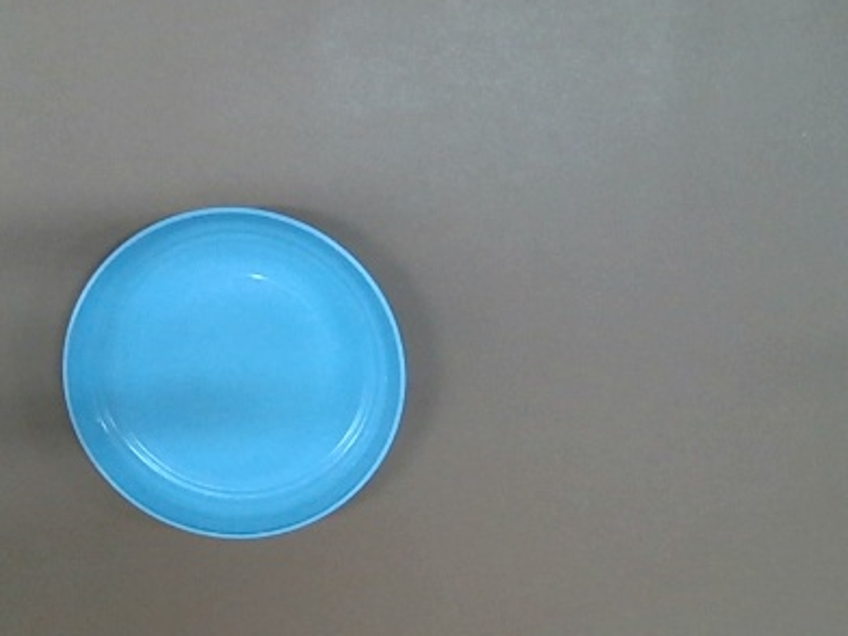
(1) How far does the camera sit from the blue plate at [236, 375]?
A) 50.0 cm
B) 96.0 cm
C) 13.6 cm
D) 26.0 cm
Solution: A) 50.0 cm
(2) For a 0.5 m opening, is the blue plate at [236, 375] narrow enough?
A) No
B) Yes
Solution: B) Yes
